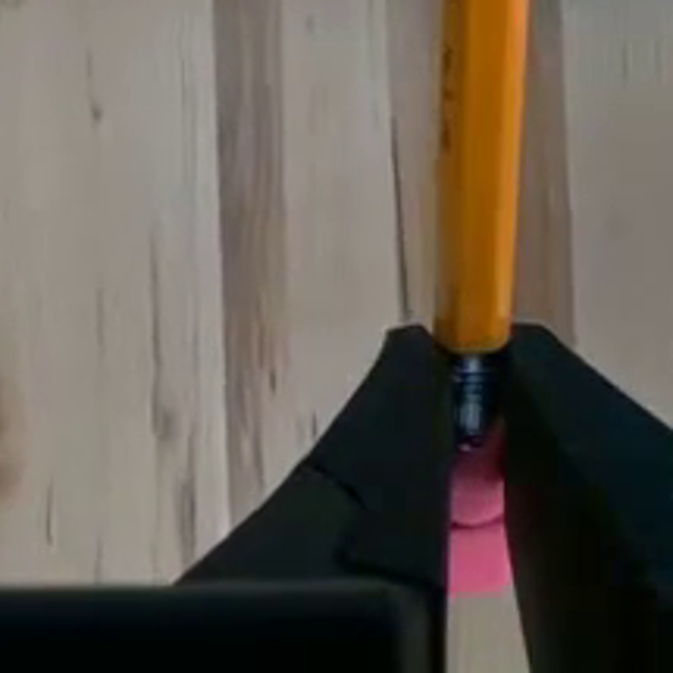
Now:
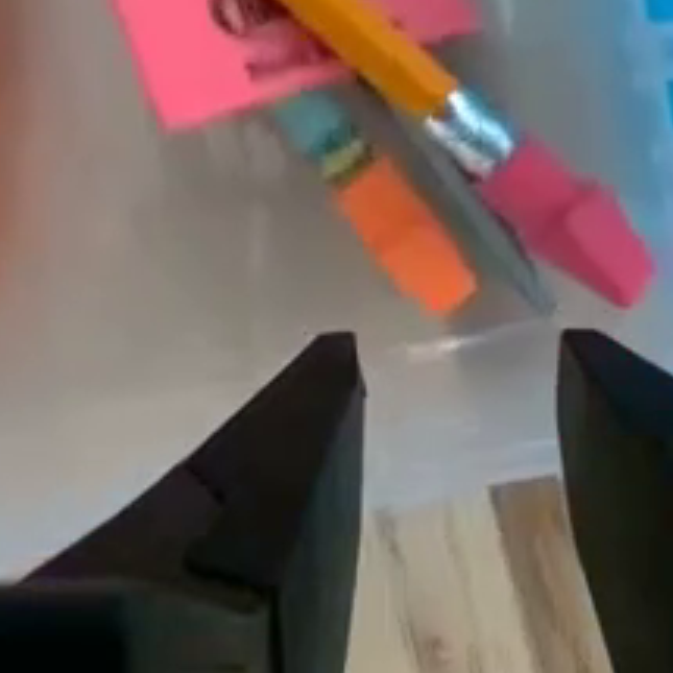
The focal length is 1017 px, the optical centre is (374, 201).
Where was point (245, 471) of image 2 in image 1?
on the gripper
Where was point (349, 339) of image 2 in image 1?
on the gripper
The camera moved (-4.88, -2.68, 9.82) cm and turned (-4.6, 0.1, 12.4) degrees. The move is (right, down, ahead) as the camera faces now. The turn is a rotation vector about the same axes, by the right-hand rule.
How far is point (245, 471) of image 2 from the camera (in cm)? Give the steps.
In image 1: it moves with the camera, so can't triangulate
Depth by eye ≈ 7.3 cm
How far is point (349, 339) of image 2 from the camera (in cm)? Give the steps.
In image 1: it moves with the camera, so can't triangulate
Depth by eye ≈ 10.2 cm
